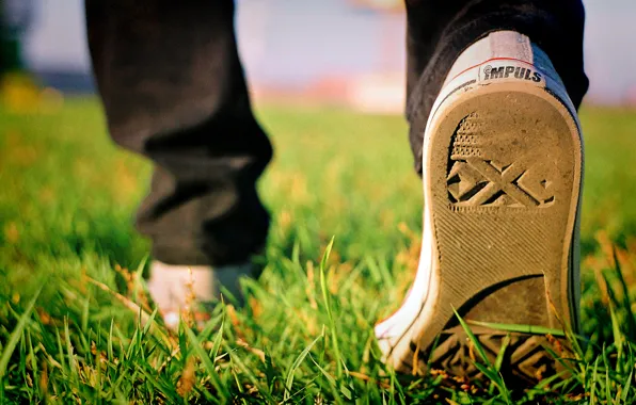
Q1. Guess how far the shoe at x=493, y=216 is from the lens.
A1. 15.8in

